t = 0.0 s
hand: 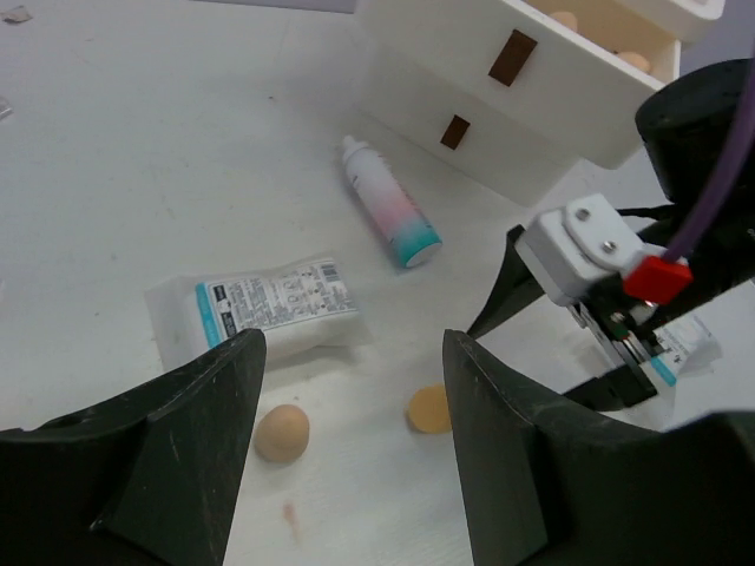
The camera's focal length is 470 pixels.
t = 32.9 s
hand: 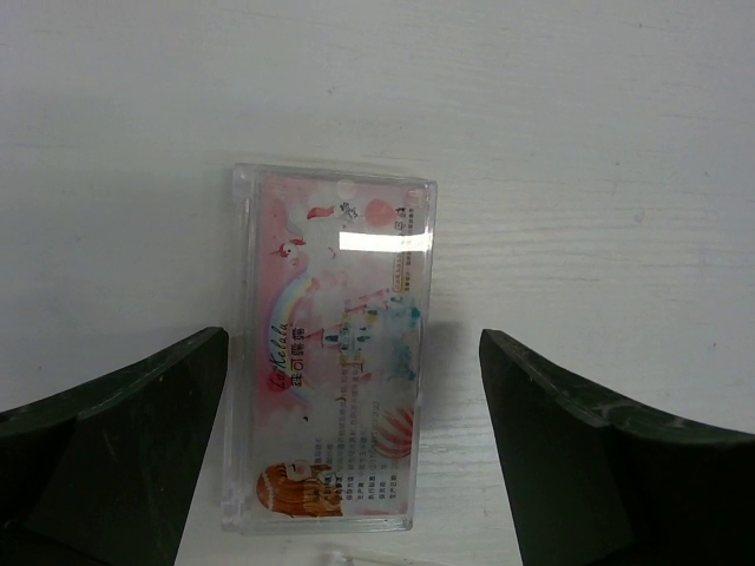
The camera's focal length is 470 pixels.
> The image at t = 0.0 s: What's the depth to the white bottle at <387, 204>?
~0.456 m
